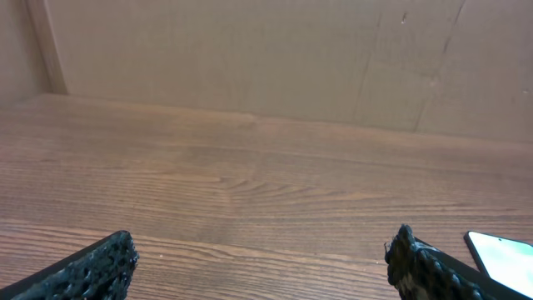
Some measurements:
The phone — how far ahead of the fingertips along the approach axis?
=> 15.4 centimetres
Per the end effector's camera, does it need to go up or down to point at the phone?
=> down
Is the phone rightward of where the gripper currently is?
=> yes
